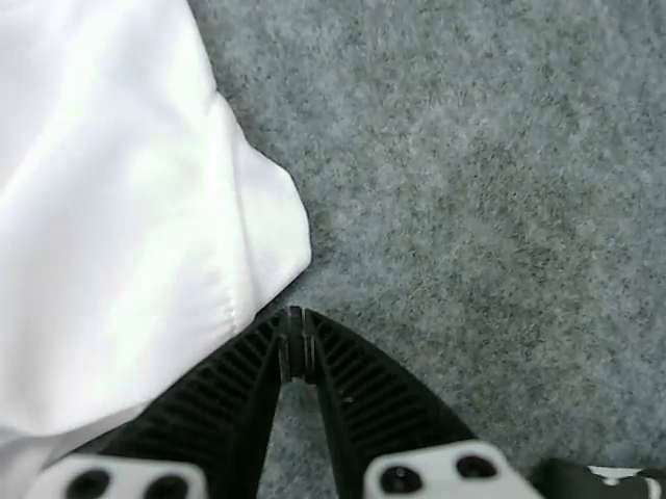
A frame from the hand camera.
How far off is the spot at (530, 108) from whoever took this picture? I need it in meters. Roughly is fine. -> 0.18
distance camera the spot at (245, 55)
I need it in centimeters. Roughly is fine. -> 16
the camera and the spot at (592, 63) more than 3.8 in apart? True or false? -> true
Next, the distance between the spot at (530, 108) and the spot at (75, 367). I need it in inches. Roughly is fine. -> 7
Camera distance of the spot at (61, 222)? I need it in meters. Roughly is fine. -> 0.13
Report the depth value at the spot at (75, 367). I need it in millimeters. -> 124
